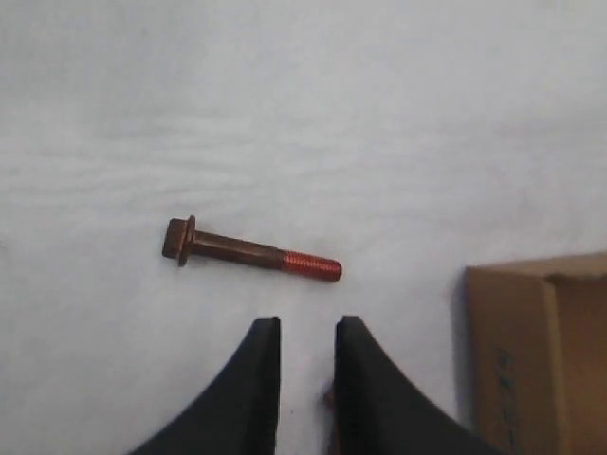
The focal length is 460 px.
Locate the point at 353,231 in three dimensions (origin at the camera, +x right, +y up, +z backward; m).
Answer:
(0.021, -0.011, -0.214)

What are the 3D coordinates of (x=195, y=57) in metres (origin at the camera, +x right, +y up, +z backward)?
(-0.049, 0.066, -0.202)

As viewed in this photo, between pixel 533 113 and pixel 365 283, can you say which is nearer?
pixel 365 283

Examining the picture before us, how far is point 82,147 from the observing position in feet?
0.613

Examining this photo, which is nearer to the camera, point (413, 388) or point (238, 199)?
point (413, 388)

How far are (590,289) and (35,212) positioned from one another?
0.868ft

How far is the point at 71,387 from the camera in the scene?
180 mm

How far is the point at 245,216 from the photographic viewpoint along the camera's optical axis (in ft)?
0.661

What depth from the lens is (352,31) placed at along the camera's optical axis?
8.71 inches

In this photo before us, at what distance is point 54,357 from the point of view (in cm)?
17.9

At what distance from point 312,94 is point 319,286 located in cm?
8.9

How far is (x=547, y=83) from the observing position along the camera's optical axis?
9.76 inches

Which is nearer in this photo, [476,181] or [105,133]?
[105,133]

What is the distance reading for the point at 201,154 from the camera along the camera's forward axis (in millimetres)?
199

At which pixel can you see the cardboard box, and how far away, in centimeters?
(531, 352), 18.2 centimeters

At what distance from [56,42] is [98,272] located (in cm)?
9.4

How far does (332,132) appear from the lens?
0.215m

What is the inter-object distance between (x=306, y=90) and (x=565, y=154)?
144mm
